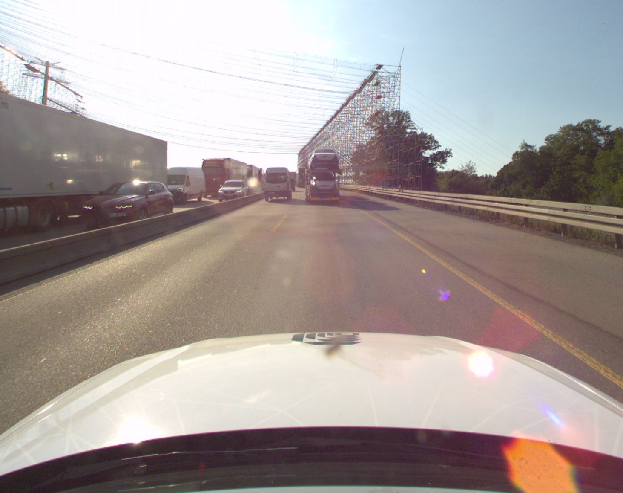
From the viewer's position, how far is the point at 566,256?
8.00m

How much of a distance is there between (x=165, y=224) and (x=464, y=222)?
32.8 feet

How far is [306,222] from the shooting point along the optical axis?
50.6 feet

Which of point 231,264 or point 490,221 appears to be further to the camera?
point 490,221

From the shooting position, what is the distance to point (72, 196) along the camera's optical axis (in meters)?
16.1

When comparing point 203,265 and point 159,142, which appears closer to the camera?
point 203,265

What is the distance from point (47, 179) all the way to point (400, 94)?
45688 millimetres

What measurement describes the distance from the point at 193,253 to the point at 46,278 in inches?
104

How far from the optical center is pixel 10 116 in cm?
1148

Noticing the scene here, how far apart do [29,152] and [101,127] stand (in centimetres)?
445

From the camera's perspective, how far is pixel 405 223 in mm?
14288

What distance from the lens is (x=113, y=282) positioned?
6.62 meters

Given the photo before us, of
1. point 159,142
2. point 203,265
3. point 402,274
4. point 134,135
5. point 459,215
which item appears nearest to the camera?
point 402,274

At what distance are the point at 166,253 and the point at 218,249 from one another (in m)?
1.11

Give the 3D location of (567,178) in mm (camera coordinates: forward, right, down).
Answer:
(66474, 42556, -11032)

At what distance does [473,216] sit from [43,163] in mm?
15546

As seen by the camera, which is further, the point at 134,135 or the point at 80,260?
the point at 134,135

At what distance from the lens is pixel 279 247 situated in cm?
965

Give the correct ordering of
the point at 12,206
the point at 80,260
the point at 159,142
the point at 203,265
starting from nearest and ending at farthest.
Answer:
the point at 203,265, the point at 80,260, the point at 12,206, the point at 159,142

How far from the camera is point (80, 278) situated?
703 centimetres

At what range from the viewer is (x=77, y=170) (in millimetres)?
15026

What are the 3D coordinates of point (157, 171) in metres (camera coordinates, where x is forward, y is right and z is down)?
(22.78, -8.52, -4.15)

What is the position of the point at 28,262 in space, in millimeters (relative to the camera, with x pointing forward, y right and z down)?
(7197, -4740, 237)
